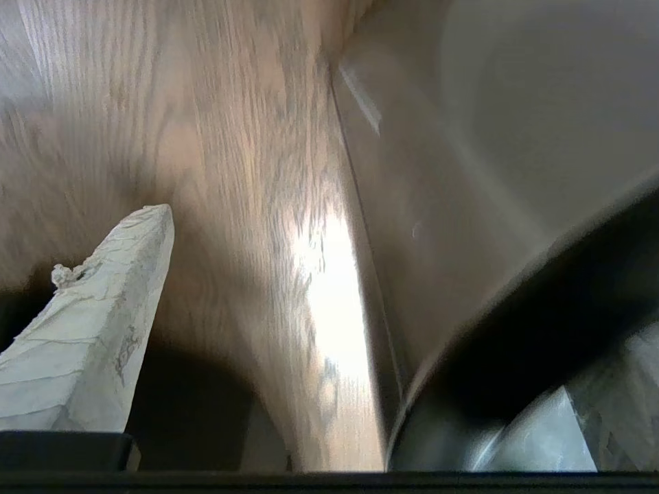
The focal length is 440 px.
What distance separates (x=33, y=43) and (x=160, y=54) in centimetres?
10.8

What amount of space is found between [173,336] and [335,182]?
0.280 meters

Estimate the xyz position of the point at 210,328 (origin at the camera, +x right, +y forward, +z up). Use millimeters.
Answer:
(-144, 522, -99)

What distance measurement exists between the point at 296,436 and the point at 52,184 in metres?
0.445

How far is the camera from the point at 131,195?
43.1 cm

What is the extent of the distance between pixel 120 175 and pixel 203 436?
0.280m

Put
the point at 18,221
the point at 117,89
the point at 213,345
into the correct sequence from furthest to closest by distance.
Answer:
the point at 213,345 > the point at 18,221 > the point at 117,89

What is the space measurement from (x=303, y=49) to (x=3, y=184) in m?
0.327

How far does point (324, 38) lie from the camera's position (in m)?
0.361

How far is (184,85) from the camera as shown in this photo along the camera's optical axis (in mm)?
377

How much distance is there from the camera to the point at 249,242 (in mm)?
461

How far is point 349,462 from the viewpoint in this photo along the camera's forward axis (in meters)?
0.643

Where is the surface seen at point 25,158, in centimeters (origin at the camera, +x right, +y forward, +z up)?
(-29.5, 40.9, 8.5)

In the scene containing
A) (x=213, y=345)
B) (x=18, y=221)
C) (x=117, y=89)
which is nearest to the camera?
(x=117, y=89)

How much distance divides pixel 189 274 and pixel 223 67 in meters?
0.223

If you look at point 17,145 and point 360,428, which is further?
point 360,428

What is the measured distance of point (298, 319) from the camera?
20.26 inches

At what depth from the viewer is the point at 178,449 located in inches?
16.71

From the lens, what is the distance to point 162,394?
1.596 ft

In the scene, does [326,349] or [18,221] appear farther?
[326,349]

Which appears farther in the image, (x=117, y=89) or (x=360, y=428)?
(x=360, y=428)

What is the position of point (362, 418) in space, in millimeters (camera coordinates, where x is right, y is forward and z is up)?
(44, 601, -235)

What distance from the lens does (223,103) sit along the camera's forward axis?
386 mm
